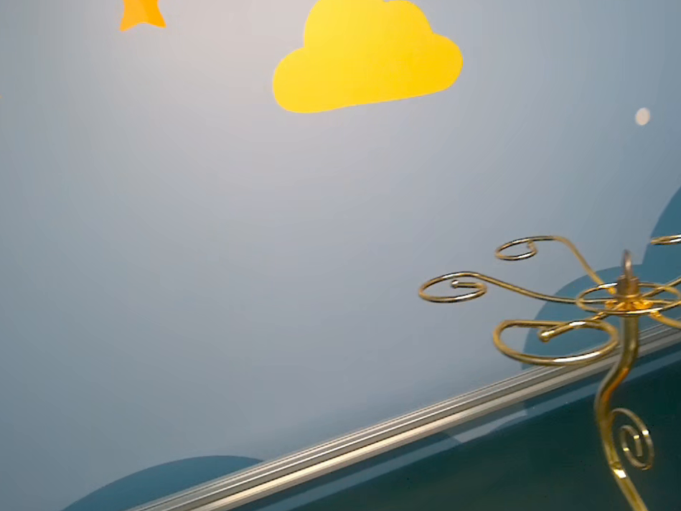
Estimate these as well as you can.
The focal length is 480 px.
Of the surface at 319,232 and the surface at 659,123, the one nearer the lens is the surface at 319,232.
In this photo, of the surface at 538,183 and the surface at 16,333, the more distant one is the surface at 538,183.
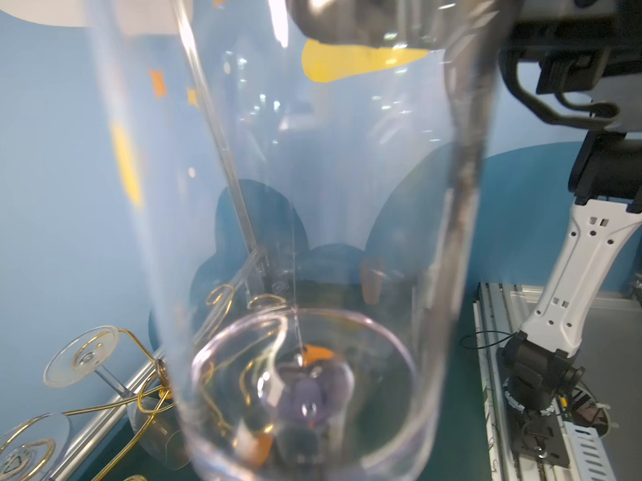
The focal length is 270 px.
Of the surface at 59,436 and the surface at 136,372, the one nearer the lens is the surface at 59,436.
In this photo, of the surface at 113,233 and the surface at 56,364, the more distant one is the surface at 113,233.
